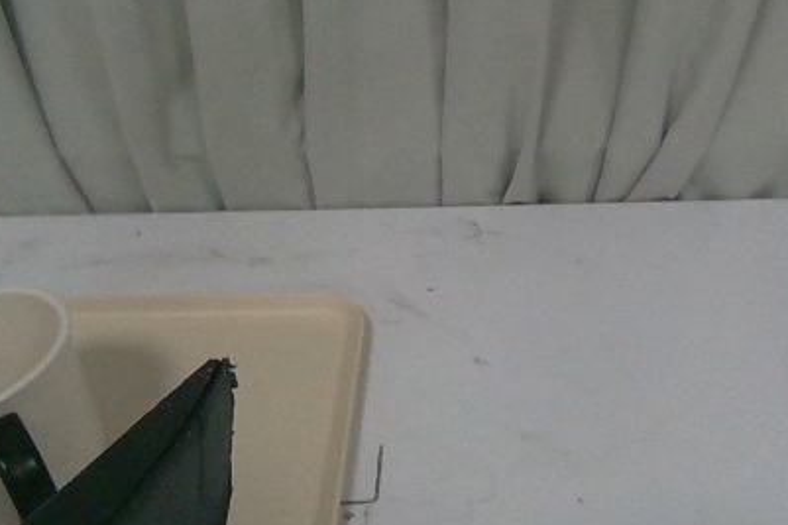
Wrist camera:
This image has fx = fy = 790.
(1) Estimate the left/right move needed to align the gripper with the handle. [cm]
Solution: 19.6 cm left.
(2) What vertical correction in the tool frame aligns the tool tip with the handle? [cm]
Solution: 18.2 cm down.
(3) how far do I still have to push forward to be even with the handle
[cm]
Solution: Roughly 15.0 cm.
